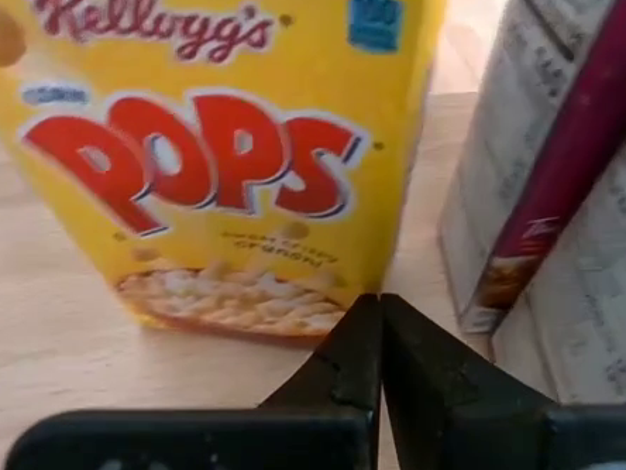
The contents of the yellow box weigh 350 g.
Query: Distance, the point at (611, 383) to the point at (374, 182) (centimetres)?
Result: I'd say 5.5 cm.
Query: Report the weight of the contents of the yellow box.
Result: The contents of the yellow box weigh 350 g.
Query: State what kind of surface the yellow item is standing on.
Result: a light wooden surface
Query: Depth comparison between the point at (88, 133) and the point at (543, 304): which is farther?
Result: The farther one is the point at (543, 304).
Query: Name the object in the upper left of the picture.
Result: a Kellogg's Corn Pops box
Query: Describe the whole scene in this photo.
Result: A yellow cereal box with large red lettering stands on a light wooden surface. On the right are pale boxes covered in small print, with a dark red strip between the pale areas. A black gripper reaches in from the bottom of the view.
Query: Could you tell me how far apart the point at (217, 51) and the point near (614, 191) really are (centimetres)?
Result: It comes to 6.9 cm.
